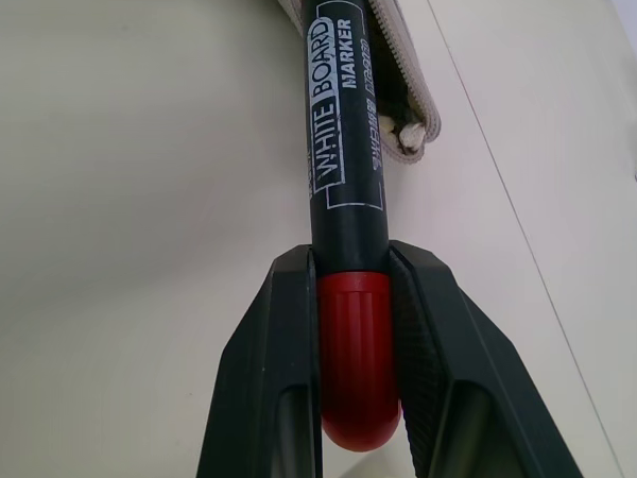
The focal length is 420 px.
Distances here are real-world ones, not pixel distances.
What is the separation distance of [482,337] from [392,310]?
0.074 ft

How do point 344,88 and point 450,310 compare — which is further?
point 344,88

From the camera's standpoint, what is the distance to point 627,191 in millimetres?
454

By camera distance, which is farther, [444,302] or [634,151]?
[634,151]

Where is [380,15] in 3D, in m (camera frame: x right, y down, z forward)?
(0.018, -0.064, 0.119)

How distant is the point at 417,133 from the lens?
0.505ft

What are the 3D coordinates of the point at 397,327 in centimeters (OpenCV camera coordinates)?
(1.5, 1.7, 8.1)

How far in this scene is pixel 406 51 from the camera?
129 millimetres

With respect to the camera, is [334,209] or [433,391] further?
[334,209]

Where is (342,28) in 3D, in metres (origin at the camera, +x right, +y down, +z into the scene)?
(0.006, -0.053, 0.104)

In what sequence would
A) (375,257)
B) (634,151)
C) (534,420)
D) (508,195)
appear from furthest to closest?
(634,151) > (508,195) > (375,257) > (534,420)

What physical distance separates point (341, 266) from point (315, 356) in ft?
0.075

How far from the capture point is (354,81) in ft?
0.328

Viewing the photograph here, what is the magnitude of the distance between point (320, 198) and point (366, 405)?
4.3 cm

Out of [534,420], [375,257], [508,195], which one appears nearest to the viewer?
[534,420]

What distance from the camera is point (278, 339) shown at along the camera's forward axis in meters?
0.064

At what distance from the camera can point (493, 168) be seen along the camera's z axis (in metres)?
0.317

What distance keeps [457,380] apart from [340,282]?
31 millimetres

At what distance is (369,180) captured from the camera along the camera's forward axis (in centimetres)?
9.4

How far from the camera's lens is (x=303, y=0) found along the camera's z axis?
0.114 metres

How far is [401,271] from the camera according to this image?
8.0 cm

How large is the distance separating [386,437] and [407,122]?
111mm
